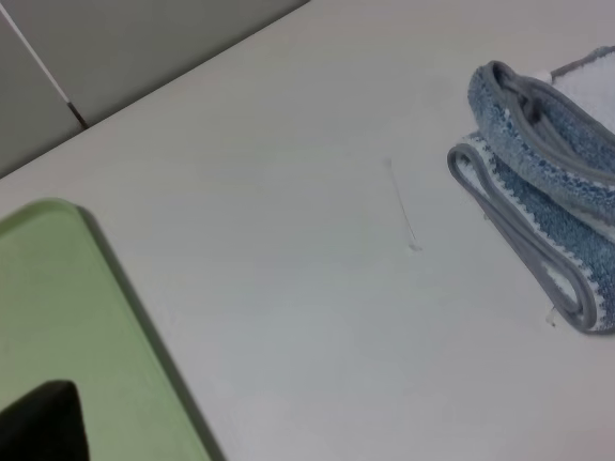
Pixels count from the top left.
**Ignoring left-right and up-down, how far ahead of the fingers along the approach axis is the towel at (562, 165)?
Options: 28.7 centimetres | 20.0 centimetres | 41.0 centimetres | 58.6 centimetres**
28.7 centimetres

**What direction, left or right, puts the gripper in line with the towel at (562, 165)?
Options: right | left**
right

